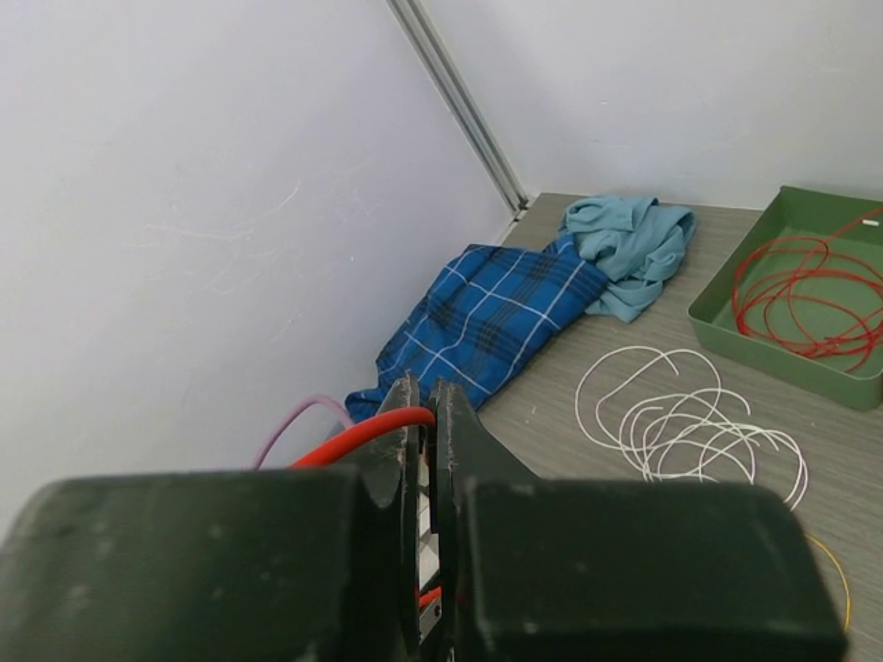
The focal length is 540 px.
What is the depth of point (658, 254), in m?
0.668
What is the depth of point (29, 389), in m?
0.599
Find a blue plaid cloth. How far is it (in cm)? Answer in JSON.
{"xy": [498, 302], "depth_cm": 73.7}
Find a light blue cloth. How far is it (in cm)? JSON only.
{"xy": [636, 240], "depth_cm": 67.9}
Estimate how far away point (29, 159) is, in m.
0.547
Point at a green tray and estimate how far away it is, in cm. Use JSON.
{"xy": [798, 213], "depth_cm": 61.6}
